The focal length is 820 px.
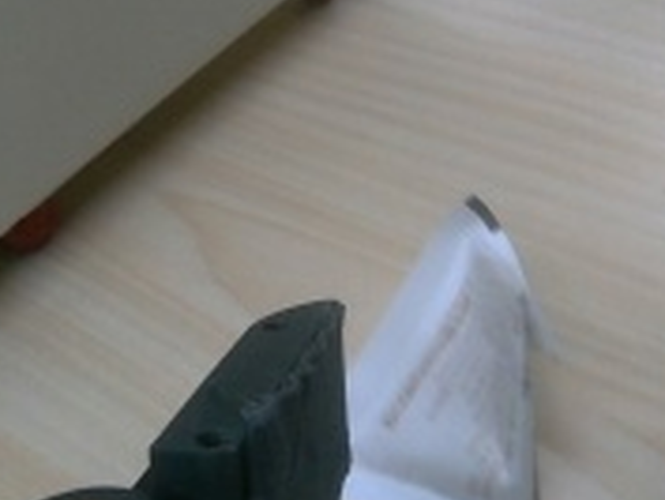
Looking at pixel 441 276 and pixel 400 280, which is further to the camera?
pixel 400 280

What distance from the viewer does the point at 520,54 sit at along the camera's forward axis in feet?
0.793

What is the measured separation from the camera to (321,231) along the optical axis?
0.675ft

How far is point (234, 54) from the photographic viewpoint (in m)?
0.265

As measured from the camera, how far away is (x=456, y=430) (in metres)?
0.149

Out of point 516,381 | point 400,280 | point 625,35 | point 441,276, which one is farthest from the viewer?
point 625,35

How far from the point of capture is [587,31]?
0.244 meters

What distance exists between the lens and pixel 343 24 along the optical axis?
26.7 cm

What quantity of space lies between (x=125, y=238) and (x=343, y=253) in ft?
0.182

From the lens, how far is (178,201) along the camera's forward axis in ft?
0.728

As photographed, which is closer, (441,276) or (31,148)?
(441,276)

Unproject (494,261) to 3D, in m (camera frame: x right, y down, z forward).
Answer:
(0.032, 0.002, 0.160)

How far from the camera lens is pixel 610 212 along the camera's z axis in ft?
0.630

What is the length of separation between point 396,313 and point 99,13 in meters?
0.097

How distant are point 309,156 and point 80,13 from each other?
0.063m

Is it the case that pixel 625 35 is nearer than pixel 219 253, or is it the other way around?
pixel 219 253

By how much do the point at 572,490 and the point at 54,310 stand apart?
12.5cm

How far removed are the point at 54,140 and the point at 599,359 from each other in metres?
0.131

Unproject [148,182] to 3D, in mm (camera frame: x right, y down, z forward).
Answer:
(-46, -17, 229)

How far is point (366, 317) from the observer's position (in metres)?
0.184

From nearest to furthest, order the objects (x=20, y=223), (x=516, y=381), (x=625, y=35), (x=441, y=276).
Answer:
(x=516, y=381)
(x=441, y=276)
(x=20, y=223)
(x=625, y=35)

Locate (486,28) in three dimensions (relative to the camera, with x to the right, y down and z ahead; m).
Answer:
(0.049, -0.069, 0.255)

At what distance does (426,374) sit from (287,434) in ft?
0.266
